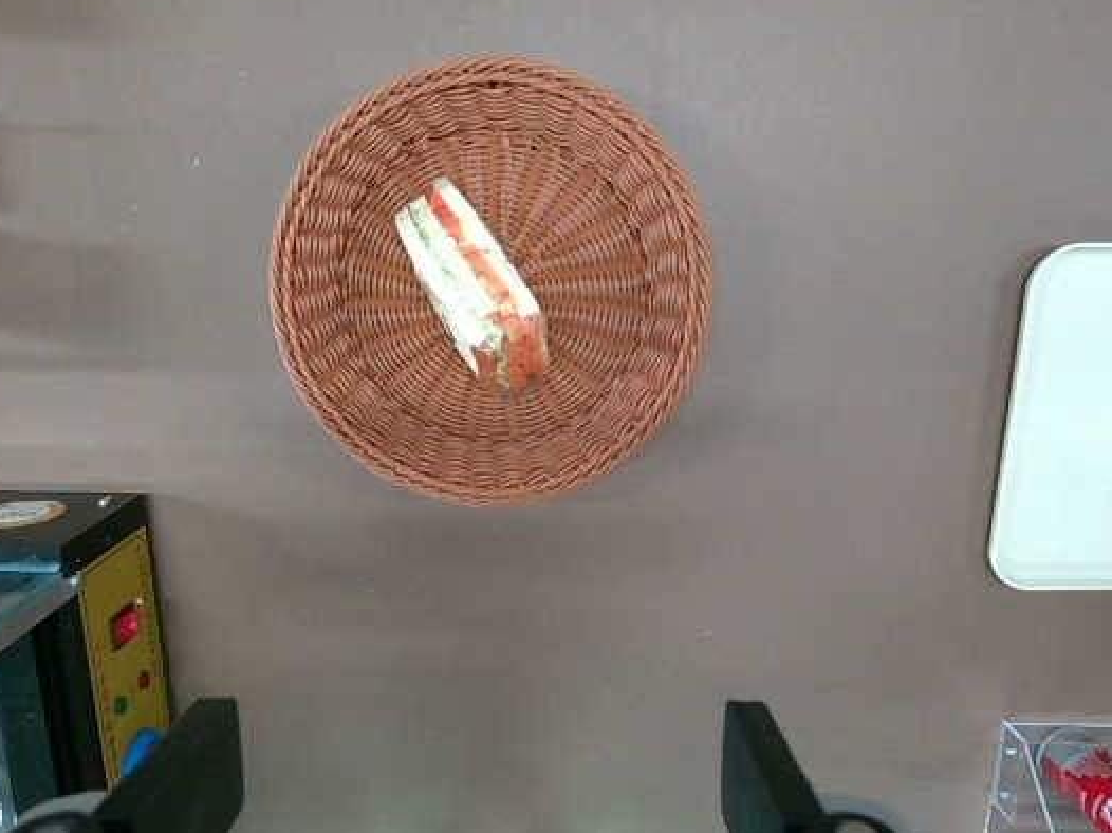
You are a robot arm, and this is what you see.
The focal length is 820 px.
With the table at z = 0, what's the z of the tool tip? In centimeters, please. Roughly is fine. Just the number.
46

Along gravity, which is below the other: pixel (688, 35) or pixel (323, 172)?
pixel (688, 35)

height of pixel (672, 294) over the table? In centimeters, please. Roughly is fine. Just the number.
3

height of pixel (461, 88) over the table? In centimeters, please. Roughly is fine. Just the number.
5

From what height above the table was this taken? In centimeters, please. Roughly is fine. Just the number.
61

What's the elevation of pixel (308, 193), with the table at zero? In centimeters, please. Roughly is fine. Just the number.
6

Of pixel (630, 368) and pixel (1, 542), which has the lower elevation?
pixel (630, 368)

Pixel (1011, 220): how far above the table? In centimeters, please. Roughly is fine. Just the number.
0

